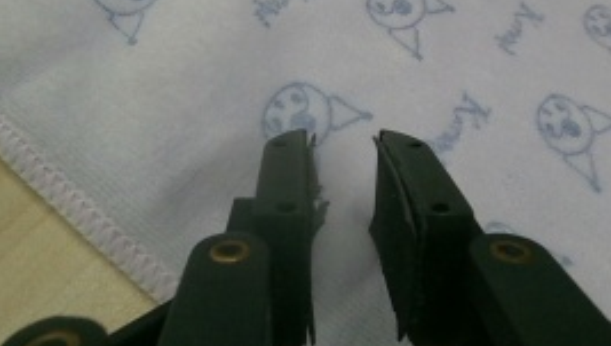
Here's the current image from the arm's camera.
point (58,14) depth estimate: 12 centimeters
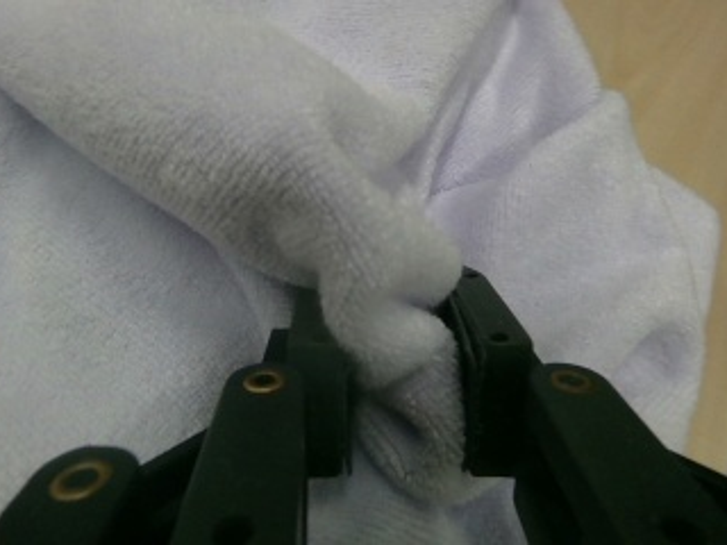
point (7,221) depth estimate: 10 centimeters
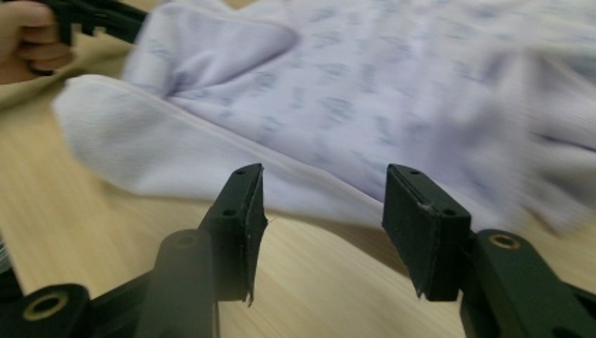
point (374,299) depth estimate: 15 centimeters
